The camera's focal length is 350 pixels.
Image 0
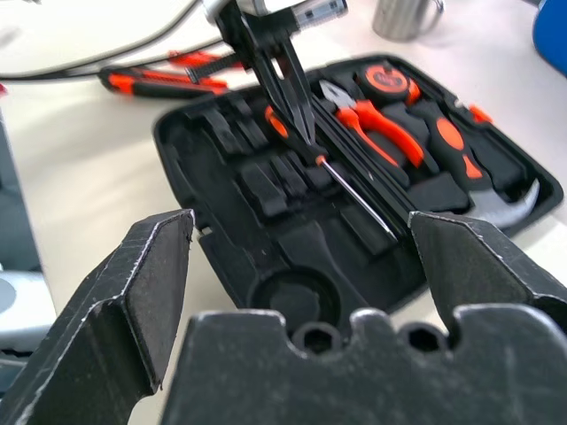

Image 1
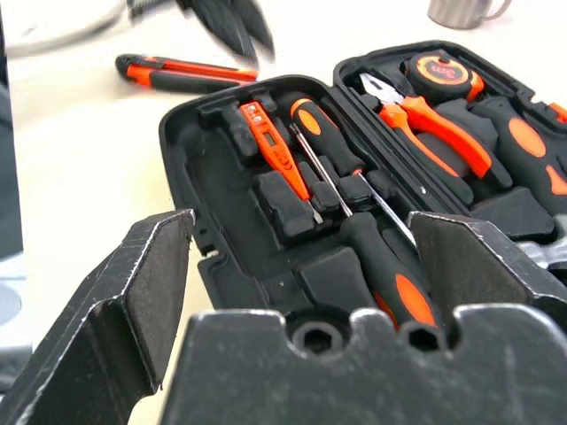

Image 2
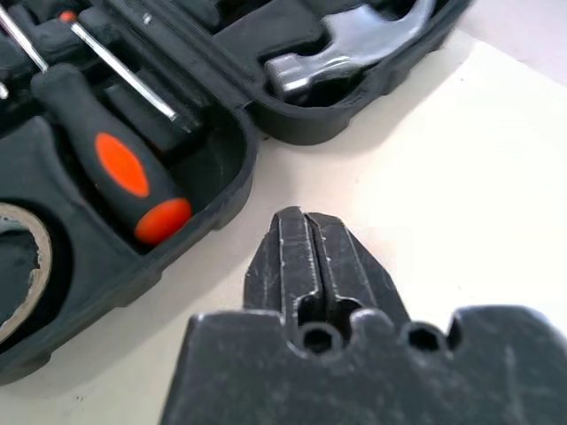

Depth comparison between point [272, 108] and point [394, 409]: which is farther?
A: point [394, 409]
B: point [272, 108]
B
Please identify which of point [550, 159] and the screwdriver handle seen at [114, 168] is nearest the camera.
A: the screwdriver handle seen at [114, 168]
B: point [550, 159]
A
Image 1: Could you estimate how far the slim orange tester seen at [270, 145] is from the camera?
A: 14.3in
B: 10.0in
B
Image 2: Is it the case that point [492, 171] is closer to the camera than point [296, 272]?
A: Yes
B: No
B
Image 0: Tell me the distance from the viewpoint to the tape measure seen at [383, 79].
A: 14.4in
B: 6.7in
A
